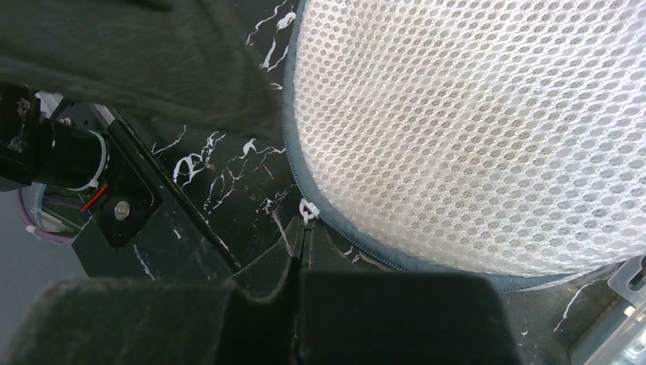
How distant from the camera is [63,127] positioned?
0.998 ft

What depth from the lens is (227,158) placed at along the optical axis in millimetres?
300

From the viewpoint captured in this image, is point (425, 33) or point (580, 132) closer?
point (580, 132)

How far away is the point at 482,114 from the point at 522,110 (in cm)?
1.3

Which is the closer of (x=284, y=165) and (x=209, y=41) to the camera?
(x=209, y=41)

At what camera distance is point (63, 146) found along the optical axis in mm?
299

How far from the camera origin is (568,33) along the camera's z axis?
11.8 cm

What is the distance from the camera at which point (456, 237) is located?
0.116 m

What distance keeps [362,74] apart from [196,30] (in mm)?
82

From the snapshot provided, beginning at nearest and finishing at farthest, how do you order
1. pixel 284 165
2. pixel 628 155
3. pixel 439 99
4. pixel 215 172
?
pixel 628 155 → pixel 439 99 → pixel 284 165 → pixel 215 172

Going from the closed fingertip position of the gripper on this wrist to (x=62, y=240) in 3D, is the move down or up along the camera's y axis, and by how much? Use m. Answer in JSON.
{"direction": "down", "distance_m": 0.042}

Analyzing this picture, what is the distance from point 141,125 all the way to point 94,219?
110 millimetres

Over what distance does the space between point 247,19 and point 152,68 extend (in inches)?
11.45

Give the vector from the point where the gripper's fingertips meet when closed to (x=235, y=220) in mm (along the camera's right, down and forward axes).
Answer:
(-68, 12, 135)

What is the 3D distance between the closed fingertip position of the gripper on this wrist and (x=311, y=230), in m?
0.028

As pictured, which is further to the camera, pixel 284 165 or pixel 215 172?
pixel 215 172

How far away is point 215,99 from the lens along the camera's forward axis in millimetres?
77

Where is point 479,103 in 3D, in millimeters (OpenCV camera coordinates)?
(59, -31, 123)

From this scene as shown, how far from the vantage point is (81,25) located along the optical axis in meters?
0.065

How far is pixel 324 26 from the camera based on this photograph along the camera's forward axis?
14.3 cm

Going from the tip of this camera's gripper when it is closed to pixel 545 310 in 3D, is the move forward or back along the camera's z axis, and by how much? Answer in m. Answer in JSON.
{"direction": "forward", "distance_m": 0.048}

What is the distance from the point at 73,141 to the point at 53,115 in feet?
0.366

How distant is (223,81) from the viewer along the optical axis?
7.7 centimetres

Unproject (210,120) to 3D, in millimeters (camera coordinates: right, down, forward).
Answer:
(-26, -15, 77)

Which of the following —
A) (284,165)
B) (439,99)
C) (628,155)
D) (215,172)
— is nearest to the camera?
(628,155)

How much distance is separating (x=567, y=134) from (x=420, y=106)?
0.166 feet

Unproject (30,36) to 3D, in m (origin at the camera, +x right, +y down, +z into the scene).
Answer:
(-0.056, -0.029, 0.062)
